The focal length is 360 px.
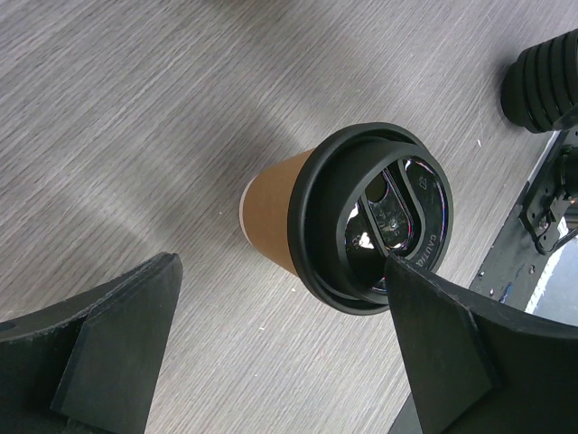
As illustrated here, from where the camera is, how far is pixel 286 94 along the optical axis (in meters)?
0.245

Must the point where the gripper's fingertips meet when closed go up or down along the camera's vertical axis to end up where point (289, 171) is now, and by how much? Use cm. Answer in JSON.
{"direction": "up", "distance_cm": 4.1}

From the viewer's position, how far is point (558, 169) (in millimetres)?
422

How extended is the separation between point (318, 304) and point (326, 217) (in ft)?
0.475

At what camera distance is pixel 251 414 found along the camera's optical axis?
0.807 ft

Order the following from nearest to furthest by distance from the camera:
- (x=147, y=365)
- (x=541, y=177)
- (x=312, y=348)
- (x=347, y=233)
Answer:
1. (x=147, y=365)
2. (x=347, y=233)
3. (x=312, y=348)
4. (x=541, y=177)

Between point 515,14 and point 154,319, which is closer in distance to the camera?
point 154,319

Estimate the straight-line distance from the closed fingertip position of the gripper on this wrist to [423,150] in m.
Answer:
0.078

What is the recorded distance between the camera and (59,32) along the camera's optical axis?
177 mm

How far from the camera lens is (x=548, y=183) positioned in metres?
0.420

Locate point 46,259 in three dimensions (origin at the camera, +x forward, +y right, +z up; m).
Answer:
(0.180, -0.125, -0.021)

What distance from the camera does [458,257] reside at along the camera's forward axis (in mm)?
354

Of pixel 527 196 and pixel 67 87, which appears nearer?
pixel 67 87

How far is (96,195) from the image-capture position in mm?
190

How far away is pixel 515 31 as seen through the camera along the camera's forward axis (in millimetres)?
381

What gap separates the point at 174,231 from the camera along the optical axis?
212mm

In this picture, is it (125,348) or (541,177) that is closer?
(125,348)

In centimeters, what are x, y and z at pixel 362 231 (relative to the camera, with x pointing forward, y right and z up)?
(14.5, 3.0, -0.5)

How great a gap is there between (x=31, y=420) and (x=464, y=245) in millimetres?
370

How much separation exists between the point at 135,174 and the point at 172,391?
5.27 inches

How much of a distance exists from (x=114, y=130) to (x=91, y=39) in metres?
0.048

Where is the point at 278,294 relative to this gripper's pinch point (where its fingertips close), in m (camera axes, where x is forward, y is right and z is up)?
(0.102, -0.005, -0.035)

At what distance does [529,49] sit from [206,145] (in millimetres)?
350

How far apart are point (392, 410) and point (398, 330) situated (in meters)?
0.235

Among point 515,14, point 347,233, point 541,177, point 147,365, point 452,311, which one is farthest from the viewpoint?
point 541,177

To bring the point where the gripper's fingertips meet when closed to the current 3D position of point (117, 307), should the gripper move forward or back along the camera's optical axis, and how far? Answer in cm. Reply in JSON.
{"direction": "back", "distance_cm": 5.6}

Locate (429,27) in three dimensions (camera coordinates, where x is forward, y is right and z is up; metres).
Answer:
(0.313, 0.124, 0.170)
